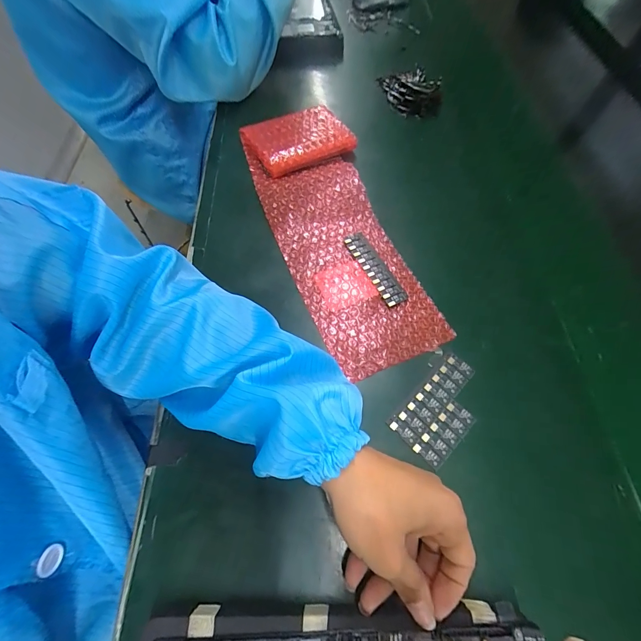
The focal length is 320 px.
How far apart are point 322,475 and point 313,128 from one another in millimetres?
407

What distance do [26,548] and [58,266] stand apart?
19.3 cm

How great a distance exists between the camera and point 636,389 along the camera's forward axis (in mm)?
1593

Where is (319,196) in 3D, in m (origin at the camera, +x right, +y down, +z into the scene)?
(-0.001, -0.145, 0.373)

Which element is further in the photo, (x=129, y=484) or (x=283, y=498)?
(x=129, y=484)

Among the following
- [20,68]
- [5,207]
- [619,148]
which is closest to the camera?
[5,207]

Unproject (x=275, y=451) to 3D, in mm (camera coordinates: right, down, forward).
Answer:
(-26, 76, 183)

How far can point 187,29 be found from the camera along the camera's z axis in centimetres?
40.2

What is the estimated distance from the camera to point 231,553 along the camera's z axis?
240 mm

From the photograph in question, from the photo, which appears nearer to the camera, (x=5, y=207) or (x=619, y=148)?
(x=5, y=207)

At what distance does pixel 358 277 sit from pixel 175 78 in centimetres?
38.9

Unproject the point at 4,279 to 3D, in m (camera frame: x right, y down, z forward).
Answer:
(-0.175, -0.022, 0.176)

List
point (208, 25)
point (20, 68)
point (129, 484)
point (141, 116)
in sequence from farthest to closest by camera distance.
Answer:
point (20, 68)
point (141, 116)
point (208, 25)
point (129, 484)

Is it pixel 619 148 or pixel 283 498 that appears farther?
pixel 619 148

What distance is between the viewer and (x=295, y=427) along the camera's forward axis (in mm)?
184

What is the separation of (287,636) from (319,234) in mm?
340

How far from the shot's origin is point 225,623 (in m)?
0.200

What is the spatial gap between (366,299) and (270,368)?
0.155 metres

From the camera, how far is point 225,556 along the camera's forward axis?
9.40 inches

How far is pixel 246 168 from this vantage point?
418 mm

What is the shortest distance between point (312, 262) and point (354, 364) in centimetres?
12.5

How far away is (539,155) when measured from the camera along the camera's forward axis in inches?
45.04

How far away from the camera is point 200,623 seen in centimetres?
20.1
